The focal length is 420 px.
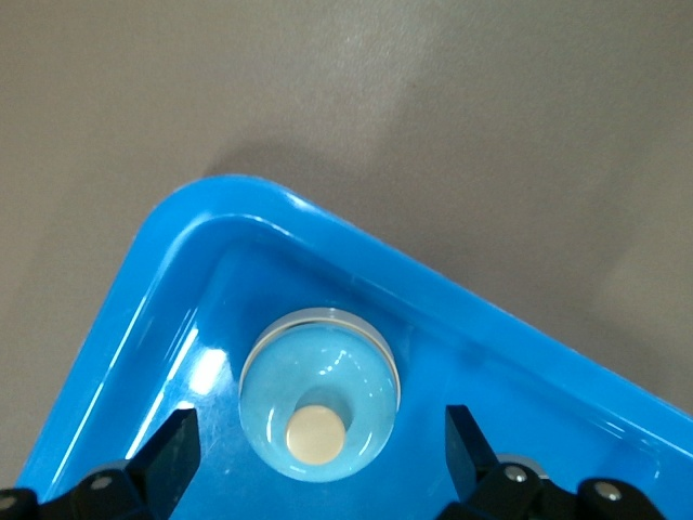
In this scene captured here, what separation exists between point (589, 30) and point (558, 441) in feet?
0.555

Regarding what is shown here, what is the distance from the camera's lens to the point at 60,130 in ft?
0.522

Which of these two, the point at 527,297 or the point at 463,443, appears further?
the point at 527,297

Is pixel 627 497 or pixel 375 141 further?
pixel 375 141

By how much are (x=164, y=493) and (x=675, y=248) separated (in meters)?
0.211

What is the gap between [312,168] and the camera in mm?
164

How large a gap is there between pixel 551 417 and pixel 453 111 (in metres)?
0.137

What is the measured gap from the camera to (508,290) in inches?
6.89

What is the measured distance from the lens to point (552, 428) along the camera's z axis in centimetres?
18.2

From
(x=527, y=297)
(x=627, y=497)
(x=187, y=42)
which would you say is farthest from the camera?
(x=527, y=297)

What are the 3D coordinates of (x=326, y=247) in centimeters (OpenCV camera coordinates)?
(-0.7, -0.5, 13.7)

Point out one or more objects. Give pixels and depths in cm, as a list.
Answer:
- bright-blue plastic tray [130, 325]: 13.7 cm
- glossy pale-blue dome bell [318, 392]: 14.1 cm

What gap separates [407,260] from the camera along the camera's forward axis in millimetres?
139

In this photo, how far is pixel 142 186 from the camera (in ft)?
0.537

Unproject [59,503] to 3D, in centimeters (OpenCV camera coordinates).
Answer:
(-7.2, 6.0, 10.3)

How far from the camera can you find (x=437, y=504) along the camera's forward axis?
0.618ft

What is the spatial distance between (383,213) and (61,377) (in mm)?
152

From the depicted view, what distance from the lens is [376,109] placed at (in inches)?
6.34
